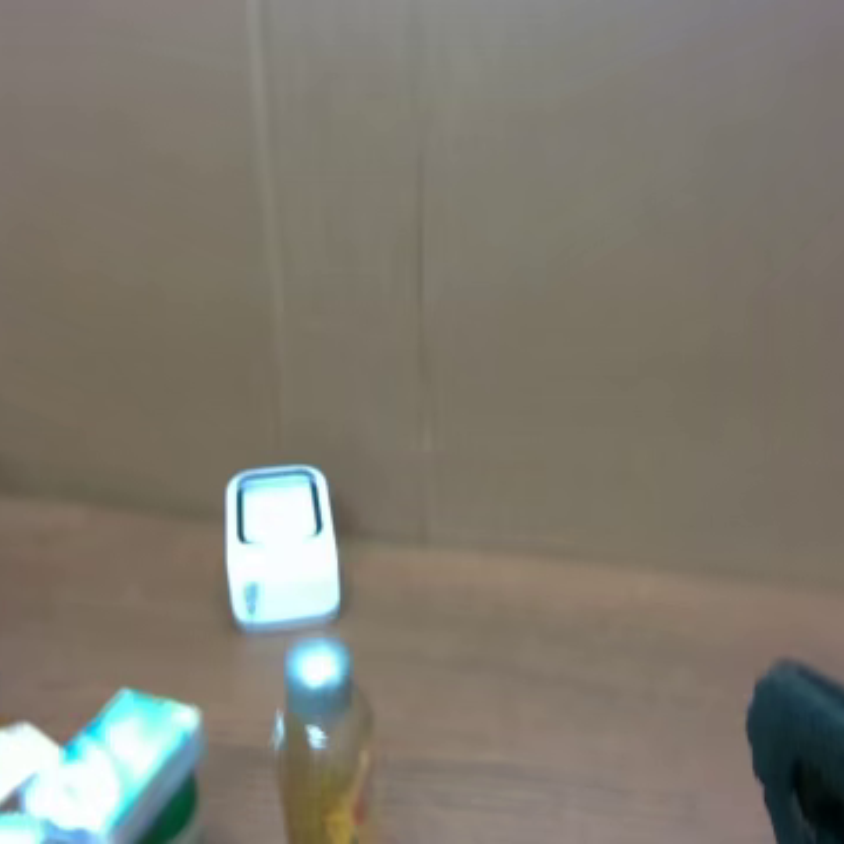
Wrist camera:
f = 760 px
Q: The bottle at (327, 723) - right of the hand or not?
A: no
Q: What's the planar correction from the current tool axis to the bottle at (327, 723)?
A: Shift 2.9 cm to the left and 19.7 cm down.
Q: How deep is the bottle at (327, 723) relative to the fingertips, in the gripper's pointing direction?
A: That'd be 18.3 cm.
